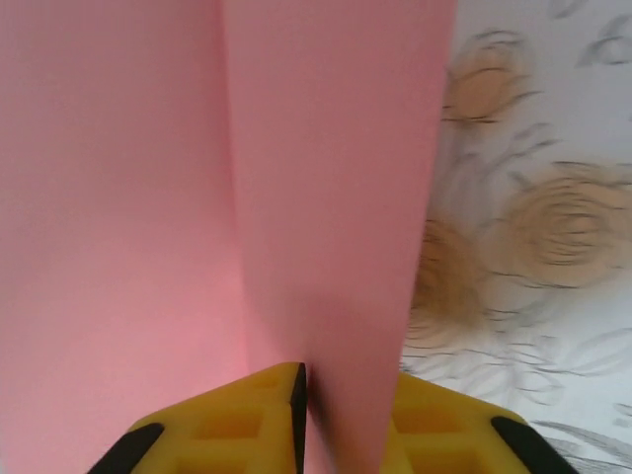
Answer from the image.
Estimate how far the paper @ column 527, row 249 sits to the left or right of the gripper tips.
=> Right 1.9 inches
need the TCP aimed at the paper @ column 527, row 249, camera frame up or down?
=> Up
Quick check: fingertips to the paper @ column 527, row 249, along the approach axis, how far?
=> Approximately 0.5 inches
